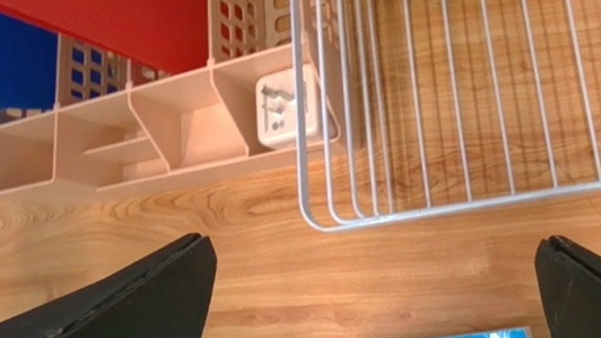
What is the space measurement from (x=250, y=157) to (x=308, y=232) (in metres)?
0.079

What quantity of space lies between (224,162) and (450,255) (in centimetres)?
19.7

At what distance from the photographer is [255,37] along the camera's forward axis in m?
0.517

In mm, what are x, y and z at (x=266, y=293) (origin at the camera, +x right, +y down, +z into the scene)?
(-27, 106, 484)

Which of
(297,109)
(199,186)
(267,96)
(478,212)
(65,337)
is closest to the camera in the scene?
(65,337)

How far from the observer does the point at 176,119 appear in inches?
20.77

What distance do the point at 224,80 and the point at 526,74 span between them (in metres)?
0.233

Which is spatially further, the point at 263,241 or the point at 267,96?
the point at 263,241

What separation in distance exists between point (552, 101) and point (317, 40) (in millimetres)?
181

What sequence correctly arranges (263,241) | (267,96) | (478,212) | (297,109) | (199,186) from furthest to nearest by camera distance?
(199,186)
(263,241)
(267,96)
(478,212)
(297,109)

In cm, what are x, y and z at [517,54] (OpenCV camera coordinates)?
(16.8, -8.9, 42.1)

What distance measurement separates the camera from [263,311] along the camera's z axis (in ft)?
1.582

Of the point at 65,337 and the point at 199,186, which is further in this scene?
the point at 199,186

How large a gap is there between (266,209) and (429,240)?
0.488ft

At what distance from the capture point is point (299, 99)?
36.9 cm

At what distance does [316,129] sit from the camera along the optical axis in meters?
0.423

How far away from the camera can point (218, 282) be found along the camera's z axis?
20.03 inches

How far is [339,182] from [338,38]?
0.118m

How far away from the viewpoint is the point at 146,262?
123 mm

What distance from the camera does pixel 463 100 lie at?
0.434 m

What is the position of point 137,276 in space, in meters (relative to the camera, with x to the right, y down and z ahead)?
(-0.031, 0.021, 0.113)

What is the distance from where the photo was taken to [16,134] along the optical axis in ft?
1.858
